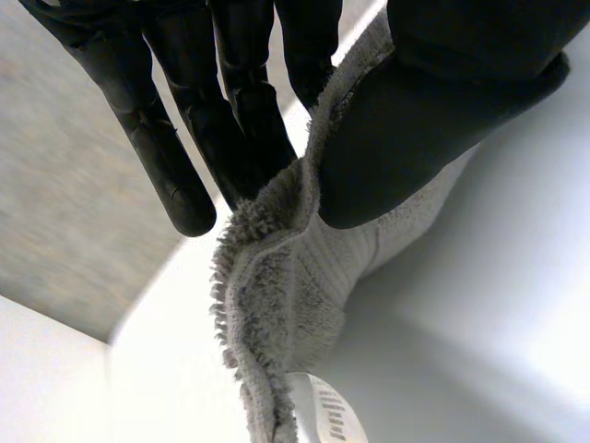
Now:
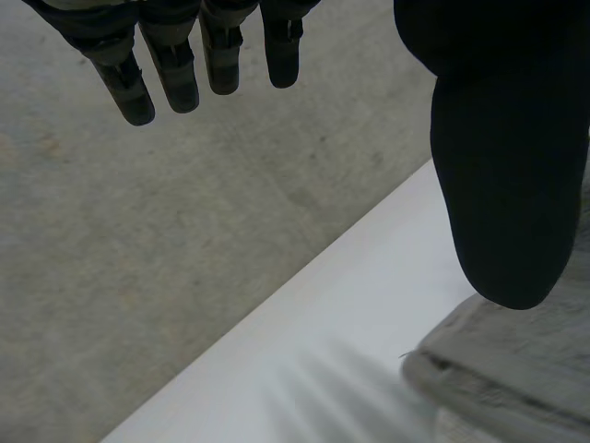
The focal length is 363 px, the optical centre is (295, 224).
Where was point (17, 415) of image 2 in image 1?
[69, 295]
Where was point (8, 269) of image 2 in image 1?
[14, 187]
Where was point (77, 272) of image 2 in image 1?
[75, 179]
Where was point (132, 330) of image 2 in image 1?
[135, 218]
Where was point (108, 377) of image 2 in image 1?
[128, 257]
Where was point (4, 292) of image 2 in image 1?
[18, 206]
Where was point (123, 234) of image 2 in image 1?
[103, 140]
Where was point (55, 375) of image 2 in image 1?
[86, 262]
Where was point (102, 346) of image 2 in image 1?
[116, 234]
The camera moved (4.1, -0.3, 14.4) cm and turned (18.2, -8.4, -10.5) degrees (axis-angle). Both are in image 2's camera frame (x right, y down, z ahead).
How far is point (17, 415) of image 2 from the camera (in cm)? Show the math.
Match in image 1: (69, 295)
Lens distortion: small
With the camera's turn undone = (69, 295) rotated by (-18.2, 8.4, 10.5) degrees = (100, 374)
Disparity in x = 100 - 17 = 83 px
Pixels from centre = 100 - 295 = -195 px
Depth = (focal length * move right - pixels from centre * move ahead) / disparity = (363 * 4.1 - (-195) * 14.4) / 83 = (1488.3 - (-2808)) / 83 = 4296.3 / 83 = 51.8 cm
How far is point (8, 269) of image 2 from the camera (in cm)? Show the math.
Match in image 1: (14, 187)
Lens distortion: small
With the camera's turn undone = (14, 187) rotated by (-18.2, 8.4, 10.5) degrees = (91, 259)
Disparity in x = 91 - 8 = 83 px
Pixels from centre = 91 - 295 = -204 px
Depth = (focal length * move right - pixels from centre * move ahead) / disparity = (363 * 4.1 - (-204) * 14.4) / 83 = (1488.3 - (-2937.6)) / 83 = 4425.9 / 83 = 53.3 cm
